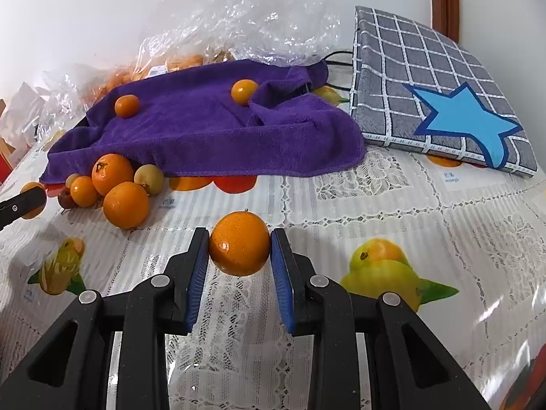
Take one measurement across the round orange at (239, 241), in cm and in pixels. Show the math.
Real size ≈ 3.2 cm
Endpoints: (239, 211), (239, 276)
Size in the image = 276 - 211 = 65 px
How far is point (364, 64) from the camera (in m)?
0.250
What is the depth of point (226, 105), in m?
0.299
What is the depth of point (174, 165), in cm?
21.7
